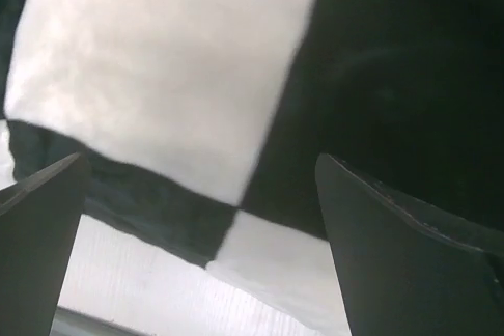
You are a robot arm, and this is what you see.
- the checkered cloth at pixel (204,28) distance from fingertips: 9.1 centimeters
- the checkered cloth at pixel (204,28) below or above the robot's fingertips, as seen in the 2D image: above
